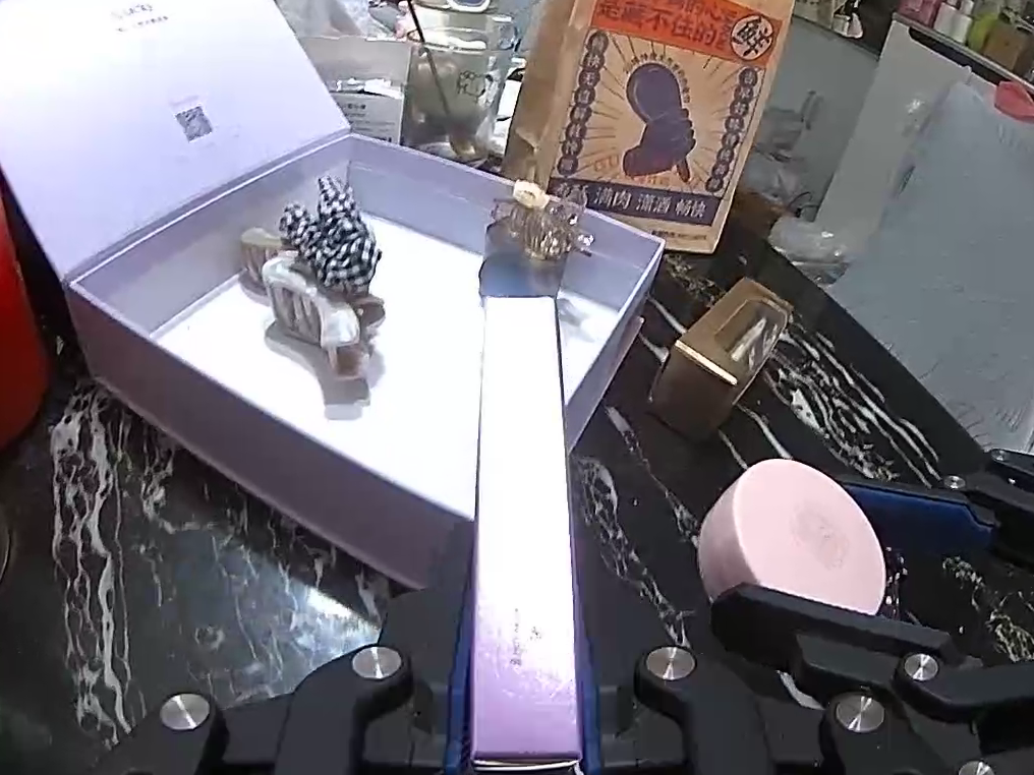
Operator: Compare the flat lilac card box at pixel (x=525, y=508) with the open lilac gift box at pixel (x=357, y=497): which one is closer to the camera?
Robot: The flat lilac card box
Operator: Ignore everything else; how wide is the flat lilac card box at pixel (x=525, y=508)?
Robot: 0.014 meters
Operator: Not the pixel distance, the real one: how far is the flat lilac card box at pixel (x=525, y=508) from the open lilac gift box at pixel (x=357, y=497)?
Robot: 0.123 meters
